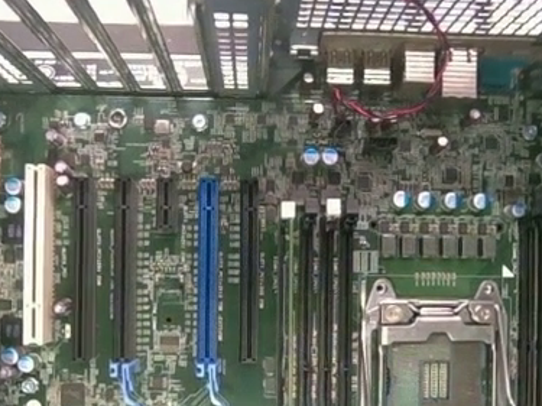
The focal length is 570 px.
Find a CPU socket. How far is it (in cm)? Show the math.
Location: (437, 405)
Edges: (360, 379), (509, 379)
Size in pixels = 509 − 360 = 149 px
True size ≈ 7.8 cm
Distance from the camera = focal length × true size / size in pixels = 570 × 7.8 / 149 = 29.8 cm
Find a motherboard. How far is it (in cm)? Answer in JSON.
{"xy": [226, 286], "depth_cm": 28.8}
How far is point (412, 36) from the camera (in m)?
0.258
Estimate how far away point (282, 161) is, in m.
0.290
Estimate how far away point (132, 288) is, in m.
0.282
